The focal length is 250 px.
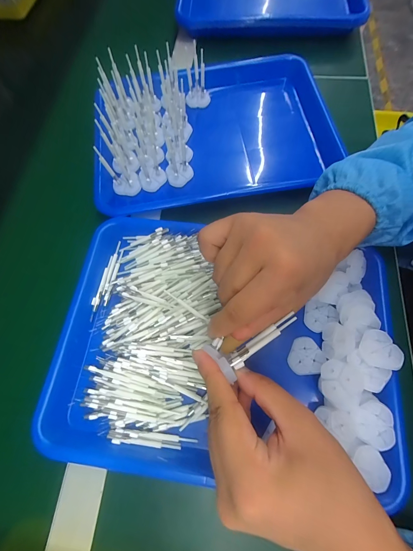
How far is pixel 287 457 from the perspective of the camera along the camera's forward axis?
156 millimetres

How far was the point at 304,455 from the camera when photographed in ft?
0.520

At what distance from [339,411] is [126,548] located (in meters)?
0.223

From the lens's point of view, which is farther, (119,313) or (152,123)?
(152,123)

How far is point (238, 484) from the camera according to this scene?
0.146 m

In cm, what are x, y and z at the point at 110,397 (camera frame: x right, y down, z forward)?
(-9.4, 11.9, 25.3)

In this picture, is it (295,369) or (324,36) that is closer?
(295,369)

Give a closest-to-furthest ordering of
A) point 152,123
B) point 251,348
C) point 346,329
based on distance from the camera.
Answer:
point 251,348 < point 346,329 < point 152,123

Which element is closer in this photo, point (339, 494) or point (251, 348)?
point (339, 494)

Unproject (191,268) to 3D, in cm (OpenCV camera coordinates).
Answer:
(-1.8, -0.8, 28.7)

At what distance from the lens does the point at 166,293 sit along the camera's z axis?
0.909 ft

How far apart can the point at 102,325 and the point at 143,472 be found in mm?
143

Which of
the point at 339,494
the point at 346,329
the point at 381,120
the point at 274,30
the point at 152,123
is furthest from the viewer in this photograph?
the point at 381,120

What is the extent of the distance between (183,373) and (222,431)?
0.105 metres

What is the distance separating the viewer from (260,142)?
372 mm

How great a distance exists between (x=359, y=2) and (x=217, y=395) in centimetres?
73.3

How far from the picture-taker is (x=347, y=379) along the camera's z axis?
0.759 feet

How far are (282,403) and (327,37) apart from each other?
60.7 cm

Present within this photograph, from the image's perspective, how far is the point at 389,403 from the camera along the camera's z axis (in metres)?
0.229

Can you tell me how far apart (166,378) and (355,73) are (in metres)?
0.537

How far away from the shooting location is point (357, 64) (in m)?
0.419

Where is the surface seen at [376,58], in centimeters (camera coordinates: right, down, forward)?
(103.4, -132.1, 150.7)

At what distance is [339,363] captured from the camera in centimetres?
23.9
